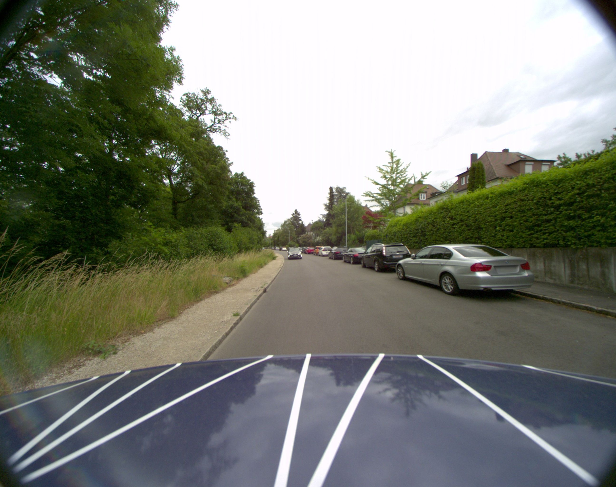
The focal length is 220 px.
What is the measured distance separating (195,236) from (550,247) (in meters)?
14.3

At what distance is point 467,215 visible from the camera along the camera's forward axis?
384 inches

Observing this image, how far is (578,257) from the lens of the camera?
5.77 metres

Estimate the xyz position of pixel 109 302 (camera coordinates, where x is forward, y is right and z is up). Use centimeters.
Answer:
(425, -393, -111)

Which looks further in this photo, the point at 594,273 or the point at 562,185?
the point at 562,185

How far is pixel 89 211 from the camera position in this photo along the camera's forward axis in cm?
798

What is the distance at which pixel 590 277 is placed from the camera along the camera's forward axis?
218 inches

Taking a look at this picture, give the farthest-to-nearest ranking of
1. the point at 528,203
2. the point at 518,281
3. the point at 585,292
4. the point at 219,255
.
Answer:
the point at 219,255
the point at 528,203
the point at 585,292
the point at 518,281

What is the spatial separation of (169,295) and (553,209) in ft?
36.1

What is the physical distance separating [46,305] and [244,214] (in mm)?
23000

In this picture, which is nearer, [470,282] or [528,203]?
[470,282]

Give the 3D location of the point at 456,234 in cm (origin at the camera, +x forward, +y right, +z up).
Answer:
(1059, 721, 57)

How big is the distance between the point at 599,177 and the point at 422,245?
7793 millimetres

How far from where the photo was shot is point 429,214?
12.9 m

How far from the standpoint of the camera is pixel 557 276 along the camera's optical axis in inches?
247

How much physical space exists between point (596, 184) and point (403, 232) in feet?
32.7

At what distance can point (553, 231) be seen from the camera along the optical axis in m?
6.46

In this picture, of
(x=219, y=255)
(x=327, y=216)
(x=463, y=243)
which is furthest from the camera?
(x=327, y=216)

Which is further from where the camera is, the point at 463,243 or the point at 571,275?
the point at 463,243

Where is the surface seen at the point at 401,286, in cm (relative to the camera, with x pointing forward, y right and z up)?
(818, 350, -153)

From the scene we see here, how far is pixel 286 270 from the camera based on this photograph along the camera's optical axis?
49.7ft

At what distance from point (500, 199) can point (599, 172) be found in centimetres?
269

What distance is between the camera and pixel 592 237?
6235 mm
